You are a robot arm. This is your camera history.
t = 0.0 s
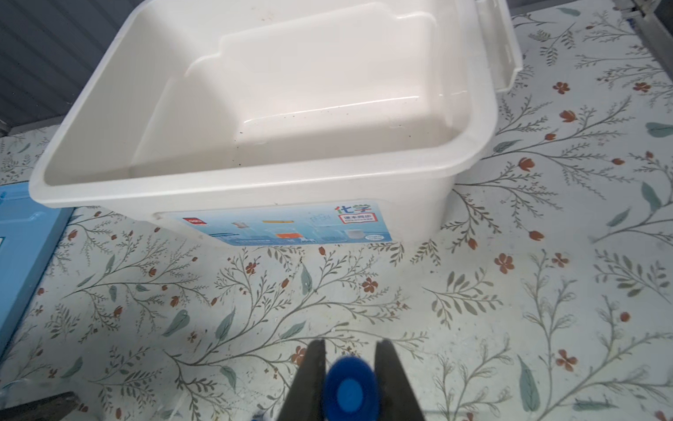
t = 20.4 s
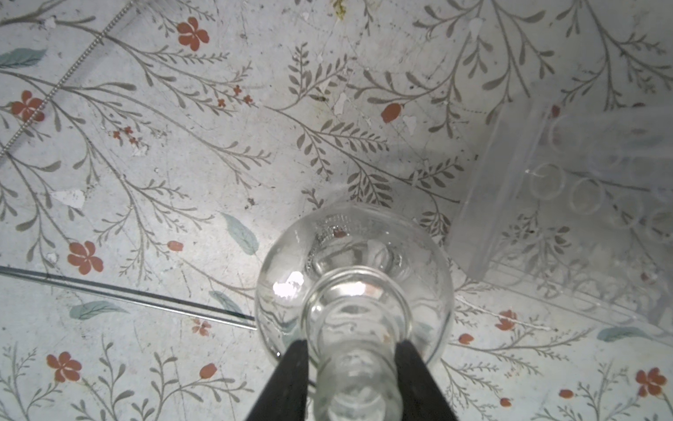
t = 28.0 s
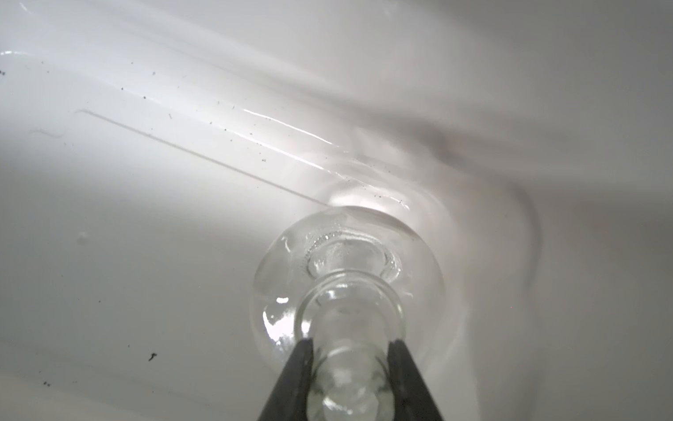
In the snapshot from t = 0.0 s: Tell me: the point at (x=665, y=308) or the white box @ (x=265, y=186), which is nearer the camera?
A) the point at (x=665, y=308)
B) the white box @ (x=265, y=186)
B
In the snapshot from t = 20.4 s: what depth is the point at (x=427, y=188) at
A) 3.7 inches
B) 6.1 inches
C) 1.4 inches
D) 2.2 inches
B
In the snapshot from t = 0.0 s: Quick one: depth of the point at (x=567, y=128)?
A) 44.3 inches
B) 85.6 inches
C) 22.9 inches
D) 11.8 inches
D
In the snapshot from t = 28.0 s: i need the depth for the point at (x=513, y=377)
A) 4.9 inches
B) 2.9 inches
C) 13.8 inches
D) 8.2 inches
D
